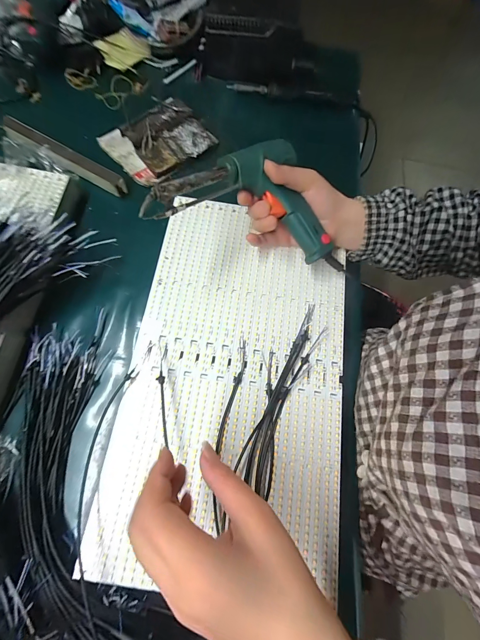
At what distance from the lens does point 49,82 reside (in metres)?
0.478

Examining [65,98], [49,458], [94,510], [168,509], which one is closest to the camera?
[168,509]

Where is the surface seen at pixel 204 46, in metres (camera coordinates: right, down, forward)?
(-0.058, -0.446, 0.482)

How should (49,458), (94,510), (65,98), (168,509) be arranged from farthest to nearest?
1. (65,98)
2. (49,458)
3. (94,510)
4. (168,509)

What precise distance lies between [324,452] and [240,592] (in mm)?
173

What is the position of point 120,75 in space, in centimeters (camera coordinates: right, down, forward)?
(-19.9, -40.8, 49.3)

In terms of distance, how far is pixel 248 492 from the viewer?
19.9 cm

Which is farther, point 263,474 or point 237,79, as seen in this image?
point 237,79

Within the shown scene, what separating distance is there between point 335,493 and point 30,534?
29.5 cm

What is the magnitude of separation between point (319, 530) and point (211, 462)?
0.508ft

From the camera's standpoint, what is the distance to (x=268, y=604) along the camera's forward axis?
16.0 cm

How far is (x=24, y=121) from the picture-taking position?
1.533 ft

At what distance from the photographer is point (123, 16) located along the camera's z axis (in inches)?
17.92

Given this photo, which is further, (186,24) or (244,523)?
(186,24)

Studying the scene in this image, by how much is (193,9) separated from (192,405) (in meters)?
0.637

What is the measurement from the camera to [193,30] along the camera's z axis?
0.498 metres

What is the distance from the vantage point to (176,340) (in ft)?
1.103

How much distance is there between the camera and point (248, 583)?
16.1 centimetres

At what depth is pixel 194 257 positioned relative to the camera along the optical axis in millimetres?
372

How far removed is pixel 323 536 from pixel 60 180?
0.514 meters

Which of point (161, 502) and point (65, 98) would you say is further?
point (65, 98)

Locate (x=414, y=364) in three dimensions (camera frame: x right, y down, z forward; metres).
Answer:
(0.140, 0.035, 0.238)

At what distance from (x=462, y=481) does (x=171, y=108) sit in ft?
1.866
